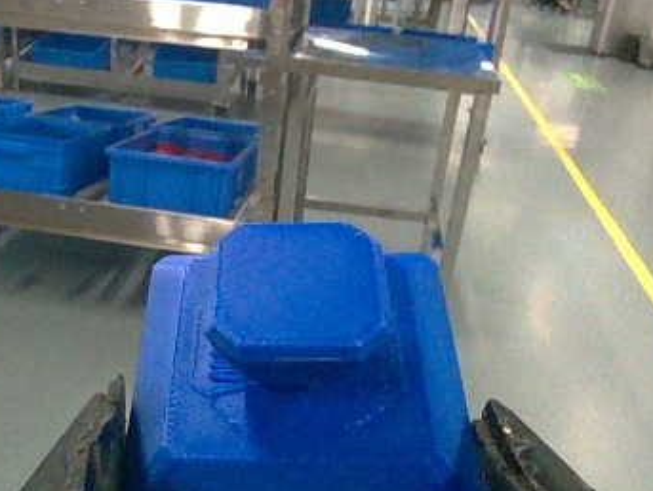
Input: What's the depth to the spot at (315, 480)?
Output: Roughly 8.4 cm
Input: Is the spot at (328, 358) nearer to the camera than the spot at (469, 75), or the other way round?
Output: The spot at (328, 358)
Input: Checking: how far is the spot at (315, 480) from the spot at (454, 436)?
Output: Roughly 1.7 cm
